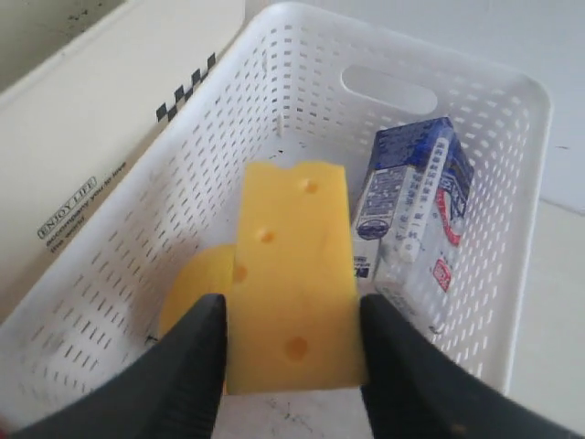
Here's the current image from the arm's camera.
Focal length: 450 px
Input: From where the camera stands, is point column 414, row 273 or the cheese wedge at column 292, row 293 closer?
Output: the cheese wedge at column 292, row 293
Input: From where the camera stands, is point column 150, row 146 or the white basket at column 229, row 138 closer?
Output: point column 150, row 146
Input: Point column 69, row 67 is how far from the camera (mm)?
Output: 131 millimeters
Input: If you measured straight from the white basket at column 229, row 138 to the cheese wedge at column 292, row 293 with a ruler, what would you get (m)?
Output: 0.147 meters
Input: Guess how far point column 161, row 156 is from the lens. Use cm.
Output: 18.3 centimeters
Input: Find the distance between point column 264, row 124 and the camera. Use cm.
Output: 28.4 centimeters
